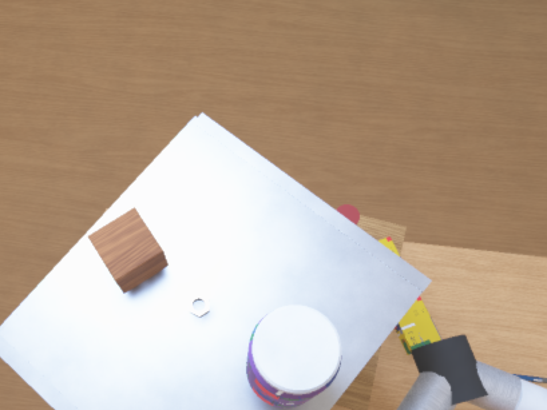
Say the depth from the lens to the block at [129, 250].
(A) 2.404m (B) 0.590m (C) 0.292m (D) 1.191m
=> B
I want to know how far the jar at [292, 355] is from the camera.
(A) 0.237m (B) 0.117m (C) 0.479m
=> C
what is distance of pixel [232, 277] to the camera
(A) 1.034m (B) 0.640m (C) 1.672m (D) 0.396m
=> B
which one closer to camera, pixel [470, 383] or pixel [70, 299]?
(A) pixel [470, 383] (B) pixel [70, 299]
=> B
